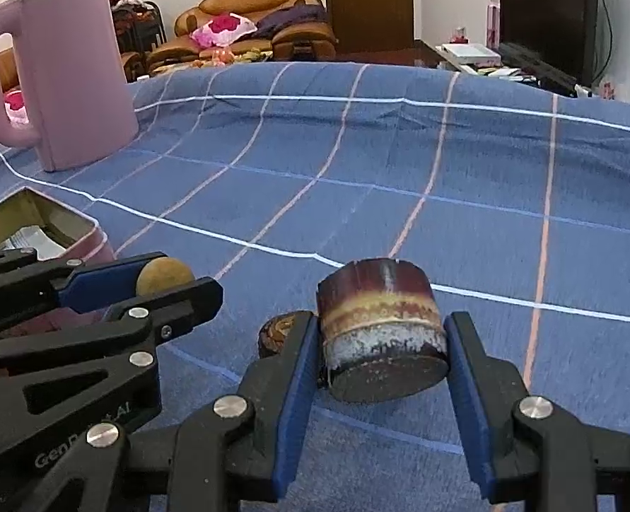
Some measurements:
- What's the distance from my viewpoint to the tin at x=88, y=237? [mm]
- The tin at x=88, y=237 sits about 223 millimeters away.
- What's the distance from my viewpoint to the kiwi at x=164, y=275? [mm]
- The kiwi at x=164, y=275 sits about 172 millimeters away.
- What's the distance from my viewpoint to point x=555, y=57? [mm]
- Point x=555, y=57 sits about 1360 millimeters away.
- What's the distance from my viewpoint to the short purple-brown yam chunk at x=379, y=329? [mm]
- The short purple-brown yam chunk at x=379, y=329 sits about 104 millimeters away.
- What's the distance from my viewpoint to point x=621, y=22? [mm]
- Point x=621, y=22 sits about 1063 millimeters away.
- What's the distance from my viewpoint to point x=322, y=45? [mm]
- Point x=322, y=45 sits about 3041 millimeters away.
